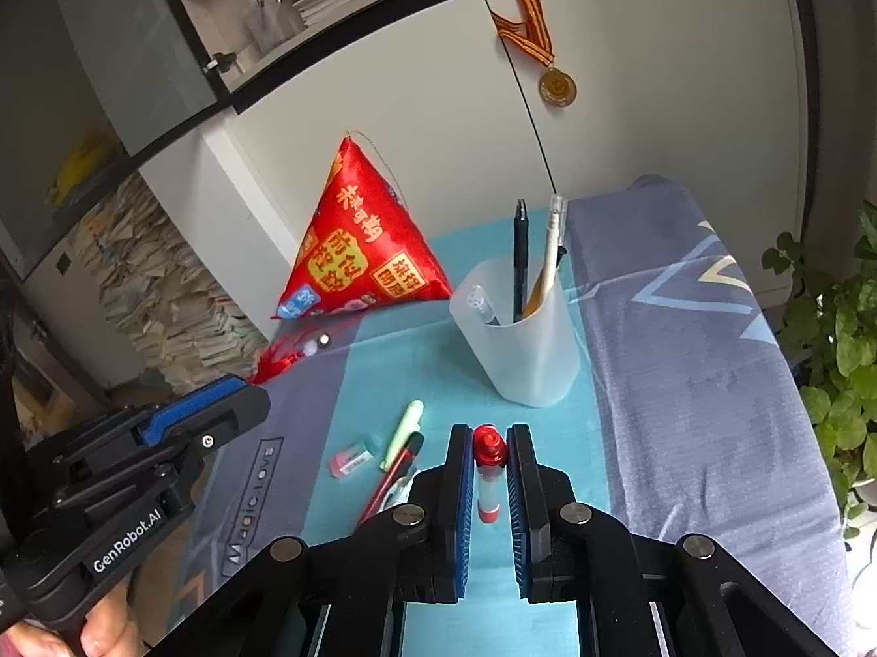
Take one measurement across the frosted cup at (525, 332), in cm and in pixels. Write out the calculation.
Physical size: about 11.6 cm
Endpoints: (484, 262), (563, 397)
Apparent size = sqrt((563 - 484)^2 + (397 - 262)^2) = 156 px
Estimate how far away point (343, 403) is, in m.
0.382
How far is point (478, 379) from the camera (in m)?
0.344
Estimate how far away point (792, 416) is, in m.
0.214
